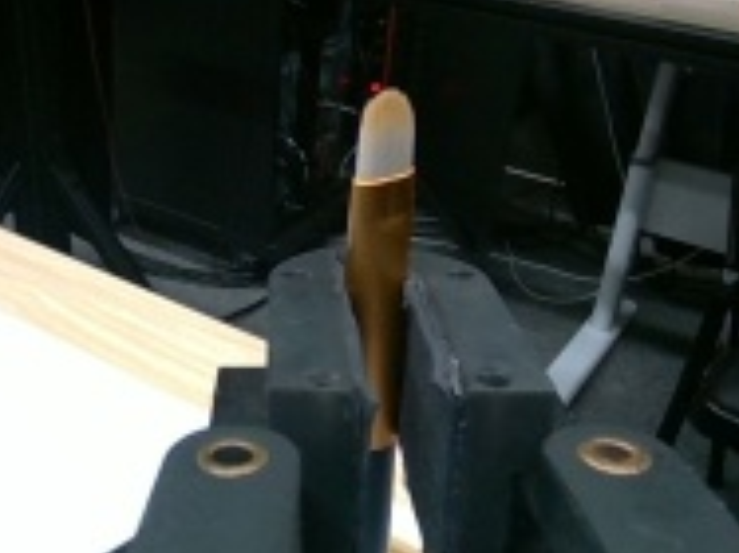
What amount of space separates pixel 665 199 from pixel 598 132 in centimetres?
37.1

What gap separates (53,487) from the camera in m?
0.411

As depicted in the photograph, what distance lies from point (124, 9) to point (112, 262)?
1.602 ft

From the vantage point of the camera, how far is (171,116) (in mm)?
1675

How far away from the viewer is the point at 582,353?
1.662 metres

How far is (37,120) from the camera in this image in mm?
1538

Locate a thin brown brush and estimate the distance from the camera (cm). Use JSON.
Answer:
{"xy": [381, 171], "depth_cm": 9.8}

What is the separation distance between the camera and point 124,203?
1763 millimetres

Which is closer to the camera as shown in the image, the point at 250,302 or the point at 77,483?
the point at 77,483

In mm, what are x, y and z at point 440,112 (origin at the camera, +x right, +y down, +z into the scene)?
(164, -390, 2062)

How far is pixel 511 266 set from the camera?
2.013 m

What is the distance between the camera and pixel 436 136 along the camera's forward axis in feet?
6.873

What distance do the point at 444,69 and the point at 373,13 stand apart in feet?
0.741

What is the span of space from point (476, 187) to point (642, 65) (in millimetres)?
445

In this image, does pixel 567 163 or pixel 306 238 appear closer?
pixel 306 238

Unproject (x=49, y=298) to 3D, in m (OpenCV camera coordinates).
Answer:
(-0.228, 0.015, 0.594)

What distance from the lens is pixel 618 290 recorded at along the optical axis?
5.600ft

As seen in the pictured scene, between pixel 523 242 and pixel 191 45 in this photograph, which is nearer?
pixel 191 45
